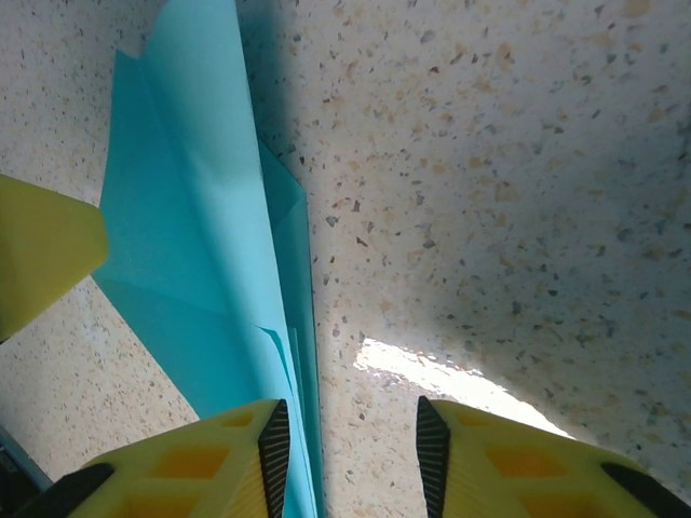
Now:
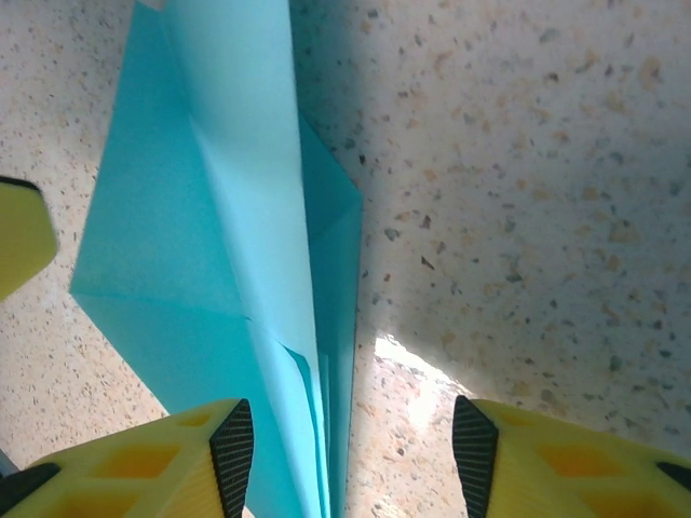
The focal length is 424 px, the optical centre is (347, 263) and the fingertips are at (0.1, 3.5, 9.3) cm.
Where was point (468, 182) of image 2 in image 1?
[383, 167]
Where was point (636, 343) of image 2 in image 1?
[530, 287]
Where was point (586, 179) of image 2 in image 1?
[471, 150]
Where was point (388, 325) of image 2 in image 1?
[338, 302]
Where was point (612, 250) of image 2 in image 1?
[500, 208]
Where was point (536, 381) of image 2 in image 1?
[458, 334]
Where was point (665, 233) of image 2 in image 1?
[537, 188]
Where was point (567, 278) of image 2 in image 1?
[469, 238]
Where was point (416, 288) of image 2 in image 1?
[355, 265]
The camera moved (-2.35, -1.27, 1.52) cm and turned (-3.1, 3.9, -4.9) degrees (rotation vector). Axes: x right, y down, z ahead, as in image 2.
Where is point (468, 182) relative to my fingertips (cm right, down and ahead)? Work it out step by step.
In image 1: (383, 167)
Lens distortion: small
With the camera's turn undone = (383, 167) rotated by (3.1, -3.9, 4.9) degrees = (363, 145)
Disparity in x = 363 - 468 = -105 px
Pixels from centre = 363 - 347 = 16 px
Depth = (focal length * move right - pixels from centre * move ahead) / disparity = (424 * (-2.35) - 16 * 1.52) / (-105) = (-996.4 - 24.32) / (-105) = -1020.72 / (-105) = 9.7 cm
Right of the camera = (x - centre x) * depth / focal length = (468 - 347) * 9.7 / 424 = 2.8 cm
Down from the camera = (y - centre y) * depth / focal length = (182 - 263) * 9.7 / 424 = -1.9 cm
Offset = (right, down, depth) - fingertips = (2.8, -1.9, 9.7) - (0.1, 3.5, 9.3) = (2.7, -5.4, 0.4) cm
Between the fingers? no
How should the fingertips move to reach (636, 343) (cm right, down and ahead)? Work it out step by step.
In image 1: (530, 287)
Lens distortion: small
With the camera's turn undone = (530, 287) rotated by (3.1, -3.9, 4.9) degrees = (495, 278)
Disparity in x = 495 - 636 = -141 px
Pixels from centre = 495 - 347 = 148 px
Depth = (focal length * move right - pixels from centre * move ahead) / disparity = (424 * (-2.35) - 148 * 1.52) / (-141) = (-996.4 - 224.96) / (-141) = -1221.36 / (-141) = 8.7 cm
Right of the camera = (x - centre x) * depth / focal length = (636 - 347) * 8.7 / 424 = 5.9 cm
Down from the camera = (y - centre y) * depth / focal length = (343 - 263) * 8.7 / 424 = 1.6 cm
Offset = (right, down, depth) - fingertips = (5.9, 1.6, 8.7) - (0.1, 3.5, 9.3) = (5.8, -1.9, -0.6) cm
Between the fingers? no
